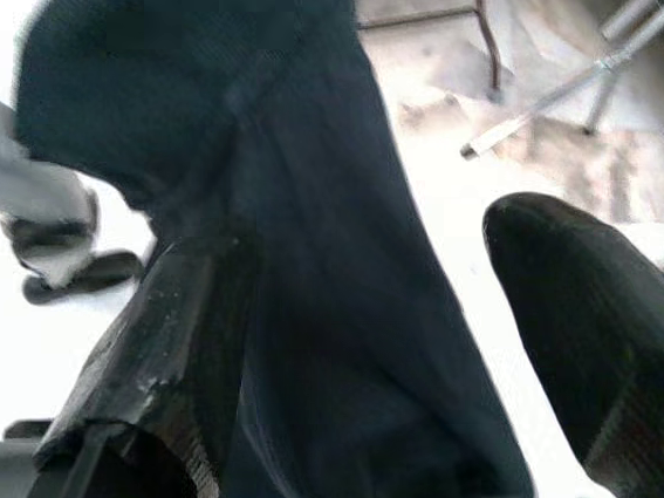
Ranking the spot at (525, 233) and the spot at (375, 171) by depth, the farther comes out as the spot at (375, 171).
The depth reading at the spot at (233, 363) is 2.7 inches.
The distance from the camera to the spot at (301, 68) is 4.1 inches.
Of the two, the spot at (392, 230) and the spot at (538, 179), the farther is the spot at (538, 179).
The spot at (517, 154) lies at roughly 43.7 inches from the camera.
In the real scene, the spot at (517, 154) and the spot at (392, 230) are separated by 43.6 inches, point to point.
